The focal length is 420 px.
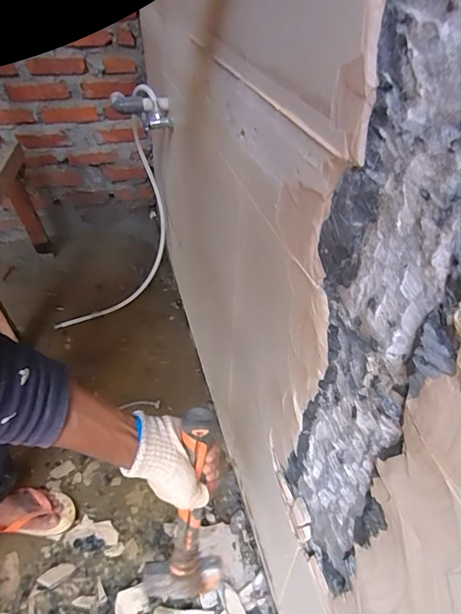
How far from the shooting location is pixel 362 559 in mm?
395

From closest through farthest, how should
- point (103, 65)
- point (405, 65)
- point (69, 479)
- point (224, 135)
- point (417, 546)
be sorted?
point (405, 65), point (417, 546), point (224, 135), point (69, 479), point (103, 65)

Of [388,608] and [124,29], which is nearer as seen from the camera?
[388,608]

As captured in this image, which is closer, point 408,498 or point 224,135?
point 408,498

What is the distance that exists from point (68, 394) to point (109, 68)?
132.6 centimetres

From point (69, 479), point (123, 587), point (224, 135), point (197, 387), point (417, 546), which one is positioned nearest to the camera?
point (417, 546)

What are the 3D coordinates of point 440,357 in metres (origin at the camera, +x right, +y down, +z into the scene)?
(0.127, 0.031, 0.257)

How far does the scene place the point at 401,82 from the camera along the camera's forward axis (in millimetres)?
261

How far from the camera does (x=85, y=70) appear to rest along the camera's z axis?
4.478 feet

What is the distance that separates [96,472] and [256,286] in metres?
0.673

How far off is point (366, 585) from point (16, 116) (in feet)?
5.128

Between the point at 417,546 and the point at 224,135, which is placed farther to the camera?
the point at 224,135

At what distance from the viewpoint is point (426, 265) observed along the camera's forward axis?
26.9 cm

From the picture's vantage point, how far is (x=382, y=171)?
294 mm

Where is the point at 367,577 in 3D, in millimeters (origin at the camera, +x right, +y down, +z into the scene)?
(126, 248, 388)

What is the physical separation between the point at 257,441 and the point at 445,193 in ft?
1.775

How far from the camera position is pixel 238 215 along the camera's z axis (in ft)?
1.998

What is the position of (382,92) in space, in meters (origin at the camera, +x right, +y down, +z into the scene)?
(0.099, -0.139, 0.273)

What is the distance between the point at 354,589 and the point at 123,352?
37.84 inches

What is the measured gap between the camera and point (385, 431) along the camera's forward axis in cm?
34.7

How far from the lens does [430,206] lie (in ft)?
0.837

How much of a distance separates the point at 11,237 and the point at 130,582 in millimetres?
1320

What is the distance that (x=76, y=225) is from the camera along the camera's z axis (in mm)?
1640
